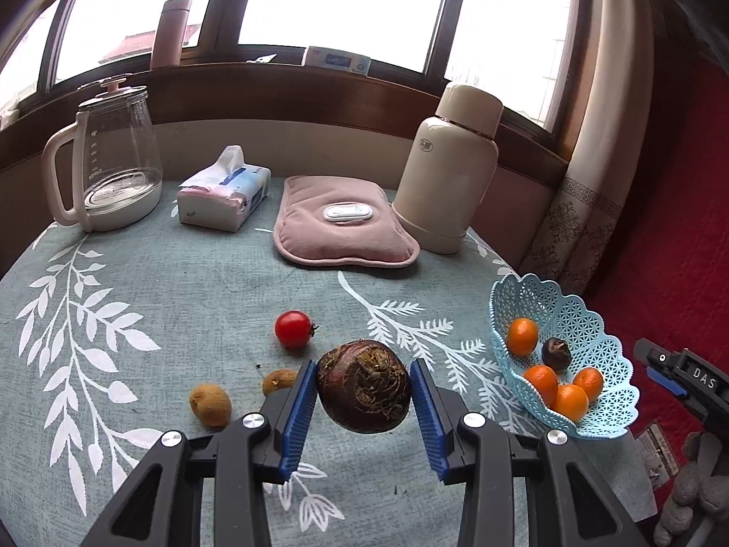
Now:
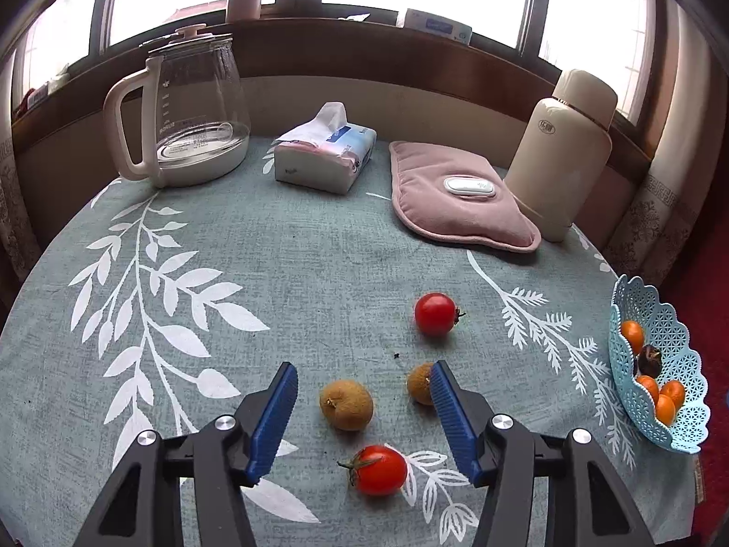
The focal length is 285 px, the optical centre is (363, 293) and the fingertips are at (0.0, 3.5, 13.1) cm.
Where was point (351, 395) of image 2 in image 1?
[208, 394]
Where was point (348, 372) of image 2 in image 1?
[218, 381]
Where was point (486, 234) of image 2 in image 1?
[357, 254]
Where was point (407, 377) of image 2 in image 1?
[263, 383]
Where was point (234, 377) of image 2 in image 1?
[133, 386]
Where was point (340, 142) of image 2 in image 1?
[231, 184]
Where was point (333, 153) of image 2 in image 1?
[223, 195]
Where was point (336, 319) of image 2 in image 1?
[212, 338]
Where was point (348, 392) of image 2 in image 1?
[206, 391]
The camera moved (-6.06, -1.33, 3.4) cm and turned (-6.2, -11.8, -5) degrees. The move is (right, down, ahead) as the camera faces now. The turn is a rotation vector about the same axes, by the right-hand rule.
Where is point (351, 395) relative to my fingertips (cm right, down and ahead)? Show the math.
Match in image 1: (208, 394)
Lens distortion: too large to triangulate
Depth ≈ 13.6 cm
Right of the camera ≈ -0.6 cm
Down from the camera ≈ 5.1 cm
From the fingertips = (right, down, depth) − fingertips = (-0.6, 5.1, 13.6) − (0.0, 3.5, 13.1) = (-0.6, 1.6, 0.5) cm
Is that point where the fingertips would close? maybe
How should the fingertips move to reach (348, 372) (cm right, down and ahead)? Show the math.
Match in image 1: (218, 381)
Lens distortion: too large to triangulate
Depth ≈ 16.9 cm
Right of the camera ≈ -1.0 cm
Down from the camera ≈ 4.8 cm
From the fingertips = (right, down, depth) − fingertips = (-1.0, 4.8, 16.9) − (0.0, 3.5, 13.1) = (-1.0, 1.3, 3.8) cm
Is that point where the fingertips would close? no
